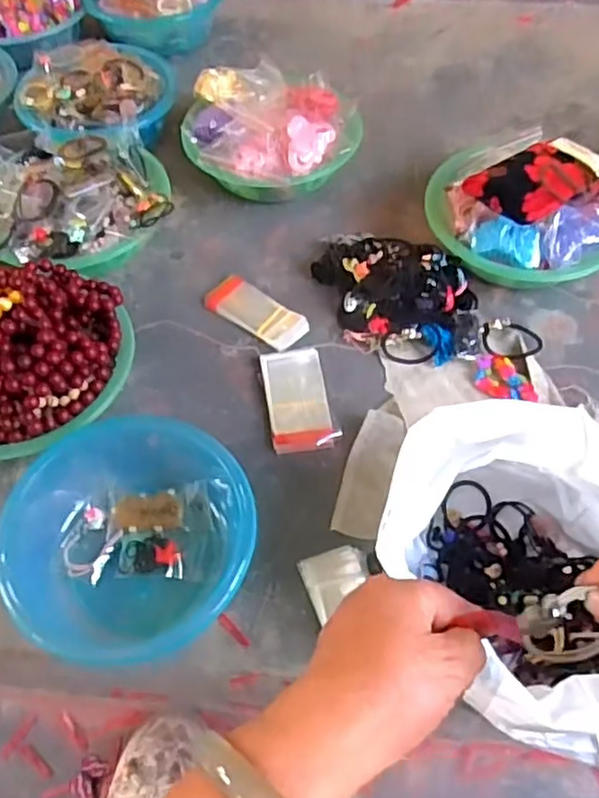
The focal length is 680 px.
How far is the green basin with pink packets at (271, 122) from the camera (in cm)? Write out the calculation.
Opposite edges: (179, 131), (363, 131)
True size ≈ 25.2 cm
Size in pixels = 363 − 179 = 184 px
Distance from the camera = focal length × true size / size in pixels = 680 × 25.2 / 184 = 93.1 cm
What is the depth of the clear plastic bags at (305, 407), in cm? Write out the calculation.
Opposite edges: (292, 349), (309, 451)
True size ≈ 11.3 cm
Size in pixels = √((309 − 292)² + (451 − 349)²) = 103 px
Distance from the camera = focal length × true size / size in pixels = 680 × 11.3 / 103 = 74.6 cm
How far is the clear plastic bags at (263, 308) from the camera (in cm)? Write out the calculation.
Opposite edges: (215, 286), (301, 339)
True size ≈ 12.1 cm
Size in pixels = √((301 − 215)² + (339 − 286)²) = 101 px
Distance from the camera = focal length × true size / size in pixels = 680 × 12.1 / 101 = 81.5 cm
